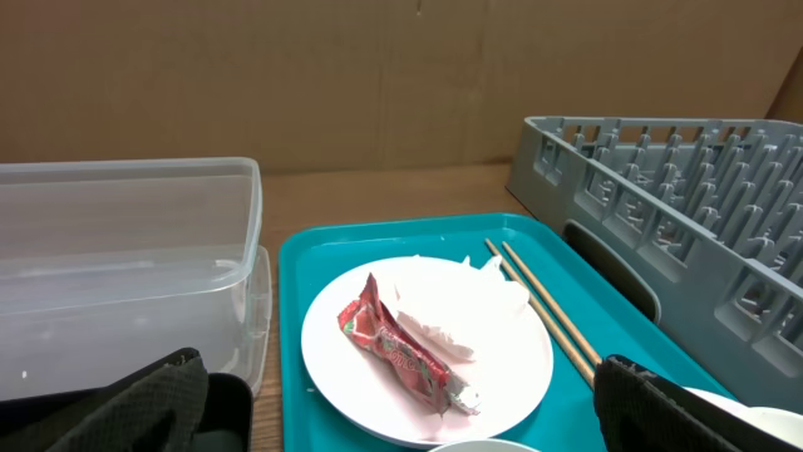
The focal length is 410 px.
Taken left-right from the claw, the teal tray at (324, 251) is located 8.2 centimetres to the left.
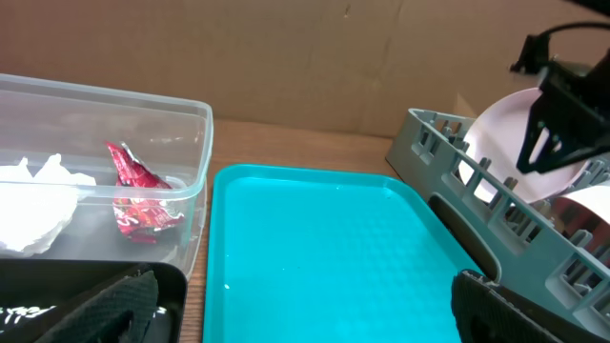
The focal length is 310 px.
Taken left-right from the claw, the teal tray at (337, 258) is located 3.5 centimetres to the right.
